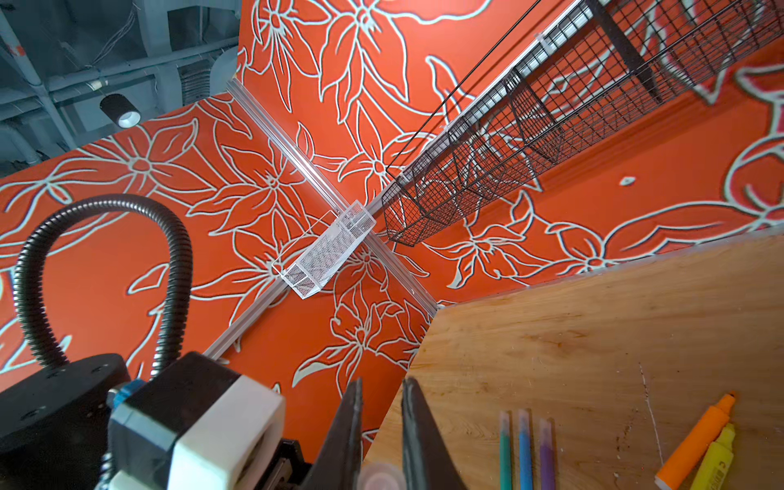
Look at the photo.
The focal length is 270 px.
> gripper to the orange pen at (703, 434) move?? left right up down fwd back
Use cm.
Head 33.2 centimetres to the right, 20.9 centimetres down and 10.2 centimetres forward.
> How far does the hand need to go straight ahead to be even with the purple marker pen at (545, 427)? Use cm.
The purple marker pen at (545, 427) is 17.8 centimetres ahead.
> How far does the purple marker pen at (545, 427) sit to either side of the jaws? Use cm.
24.2 centimetres to the right, roughly.
